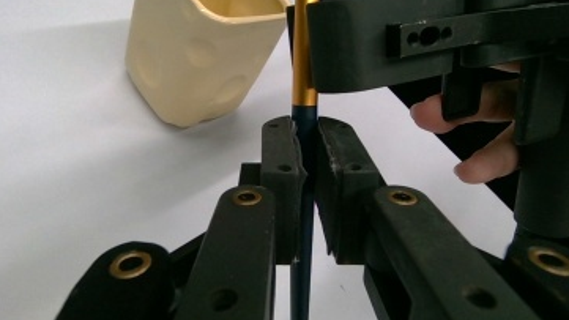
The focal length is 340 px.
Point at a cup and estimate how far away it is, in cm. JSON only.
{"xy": [208, 18], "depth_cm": 19.1}
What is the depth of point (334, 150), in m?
0.090
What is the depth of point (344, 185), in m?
0.080
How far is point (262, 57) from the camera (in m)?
0.249
